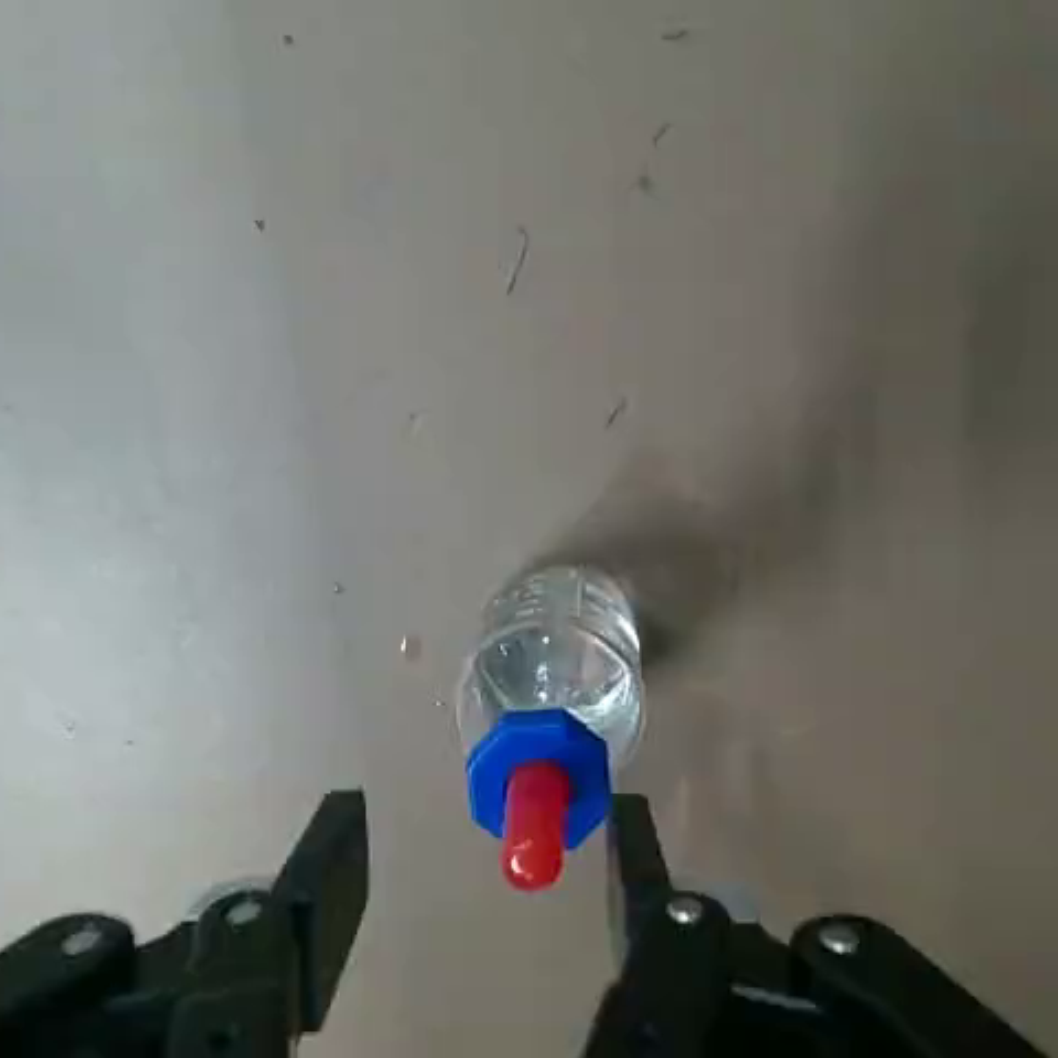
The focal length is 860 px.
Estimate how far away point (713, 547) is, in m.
0.30
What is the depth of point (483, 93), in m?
0.27
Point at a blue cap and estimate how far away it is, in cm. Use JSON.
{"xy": [530, 737], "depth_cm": 20.3}
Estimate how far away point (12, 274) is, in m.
0.29
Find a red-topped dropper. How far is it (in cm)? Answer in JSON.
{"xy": [541, 792], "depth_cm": 19.2}
